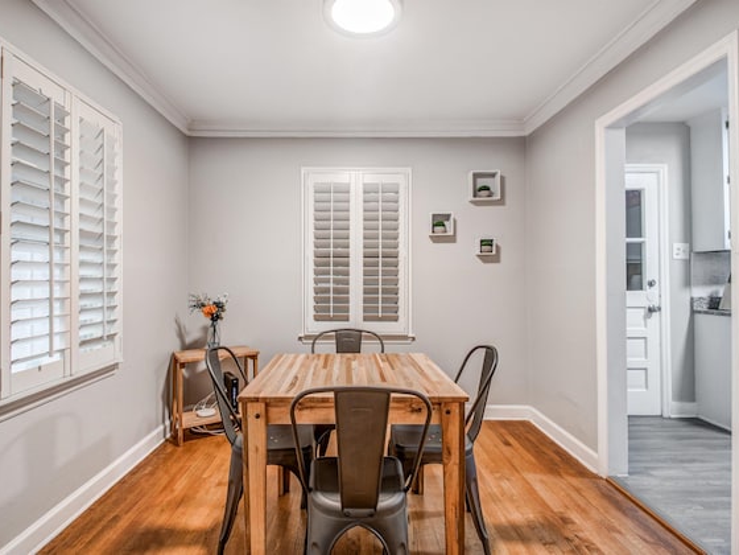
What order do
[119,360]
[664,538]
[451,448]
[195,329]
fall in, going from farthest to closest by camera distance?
[195,329] > [119,360] > [664,538] > [451,448]

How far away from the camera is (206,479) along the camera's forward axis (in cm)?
263

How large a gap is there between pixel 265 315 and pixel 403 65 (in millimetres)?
2275

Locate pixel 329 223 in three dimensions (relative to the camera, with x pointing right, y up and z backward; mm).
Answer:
(-355, 467, -3812)

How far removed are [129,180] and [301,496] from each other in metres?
2.22

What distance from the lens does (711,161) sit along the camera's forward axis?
3.75 meters

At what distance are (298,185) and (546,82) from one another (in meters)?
2.08

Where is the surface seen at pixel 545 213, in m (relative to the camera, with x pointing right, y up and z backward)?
(1.42, 0.52, -3.59)

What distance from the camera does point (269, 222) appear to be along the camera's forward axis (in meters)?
3.84

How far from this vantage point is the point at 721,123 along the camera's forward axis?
3.67 metres

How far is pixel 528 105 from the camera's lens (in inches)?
136

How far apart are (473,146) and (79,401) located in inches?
136

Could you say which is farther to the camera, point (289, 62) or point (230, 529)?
point (289, 62)

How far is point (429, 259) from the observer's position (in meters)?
3.87

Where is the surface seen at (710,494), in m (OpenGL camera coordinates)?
(1.90, -1.21, -2.50)

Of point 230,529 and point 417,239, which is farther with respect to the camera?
point 417,239

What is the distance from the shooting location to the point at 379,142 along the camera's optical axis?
386 cm

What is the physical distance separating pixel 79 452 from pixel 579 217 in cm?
336

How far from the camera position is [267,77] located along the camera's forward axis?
9.46 ft

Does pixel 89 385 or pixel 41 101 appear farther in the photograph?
pixel 89 385

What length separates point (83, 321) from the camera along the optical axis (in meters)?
2.20

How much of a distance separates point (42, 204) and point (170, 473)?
1.76 m

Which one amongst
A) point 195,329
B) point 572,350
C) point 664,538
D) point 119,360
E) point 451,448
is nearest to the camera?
point 451,448
